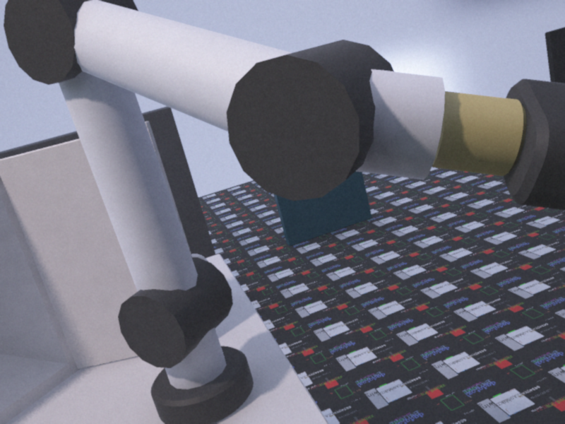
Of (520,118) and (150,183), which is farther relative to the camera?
(150,183)

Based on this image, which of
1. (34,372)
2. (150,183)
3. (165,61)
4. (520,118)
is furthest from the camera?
(34,372)

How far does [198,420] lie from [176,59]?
0.365 meters

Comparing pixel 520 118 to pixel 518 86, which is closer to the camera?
pixel 520 118

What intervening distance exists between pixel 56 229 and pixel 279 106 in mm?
497

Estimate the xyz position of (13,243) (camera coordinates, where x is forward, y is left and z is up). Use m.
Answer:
(0.711, 0.347, -0.041)

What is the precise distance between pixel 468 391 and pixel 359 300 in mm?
791

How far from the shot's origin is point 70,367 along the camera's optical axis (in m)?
0.753

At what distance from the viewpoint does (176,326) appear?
531 mm

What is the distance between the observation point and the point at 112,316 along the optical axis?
0.738 metres

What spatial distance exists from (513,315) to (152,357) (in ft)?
5.684

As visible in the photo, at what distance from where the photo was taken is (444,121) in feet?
1.055

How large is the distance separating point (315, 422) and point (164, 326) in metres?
0.173

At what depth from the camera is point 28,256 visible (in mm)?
713

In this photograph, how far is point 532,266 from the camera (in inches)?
90.74

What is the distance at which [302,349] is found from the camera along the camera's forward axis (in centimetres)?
213.0

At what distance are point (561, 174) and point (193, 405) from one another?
412 mm

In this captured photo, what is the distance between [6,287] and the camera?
30.01 inches

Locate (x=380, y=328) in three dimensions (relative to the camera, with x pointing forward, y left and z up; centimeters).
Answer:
(213.0, -37.8, -45.2)

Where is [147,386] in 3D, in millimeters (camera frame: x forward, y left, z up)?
(675, 165, -213)

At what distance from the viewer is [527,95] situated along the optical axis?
333mm

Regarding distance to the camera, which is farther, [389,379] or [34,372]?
[389,379]

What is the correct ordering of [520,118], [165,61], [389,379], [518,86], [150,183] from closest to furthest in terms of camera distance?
[520,118]
[518,86]
[165,61]
[150,183]
[389,379]
